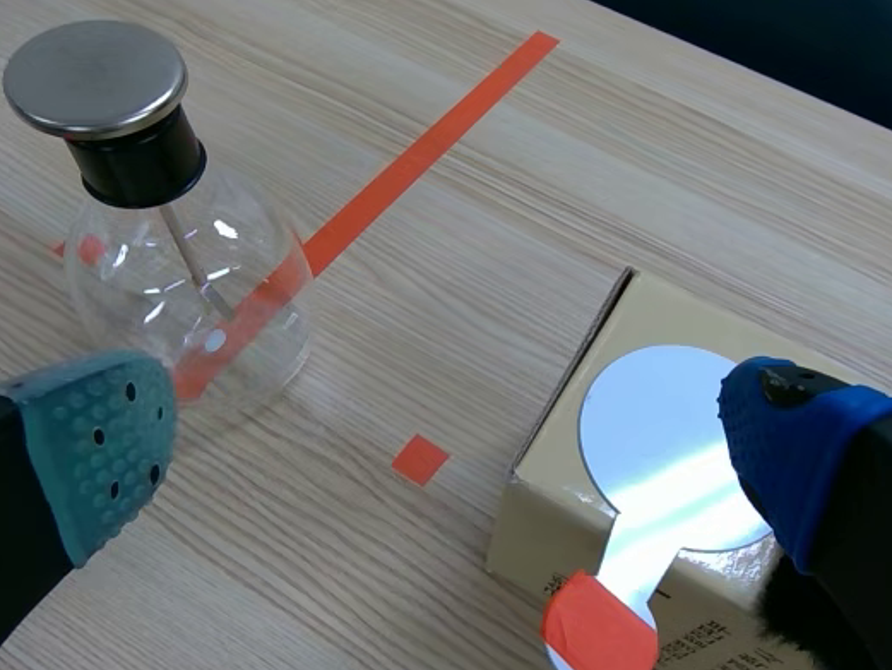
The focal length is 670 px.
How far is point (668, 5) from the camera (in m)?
0.521
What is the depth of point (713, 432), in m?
0.209
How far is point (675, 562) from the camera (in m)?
0.188
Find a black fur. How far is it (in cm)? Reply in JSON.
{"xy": [800, 614], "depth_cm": 18.2}
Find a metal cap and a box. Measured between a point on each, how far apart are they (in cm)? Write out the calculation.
Metal cap: at (84, 79), depth ≈ 19.6 cm
Box: at (553, 525), depth ≈ 20.5 cm
Offset across the image ≈ 19.3 cm
Depth offset = 20.5 - 19.6 = 0.9 cm
Distance = √(offset across the image² + depth offset²) = √(19.3² + 0.9²) = 19.3 cm
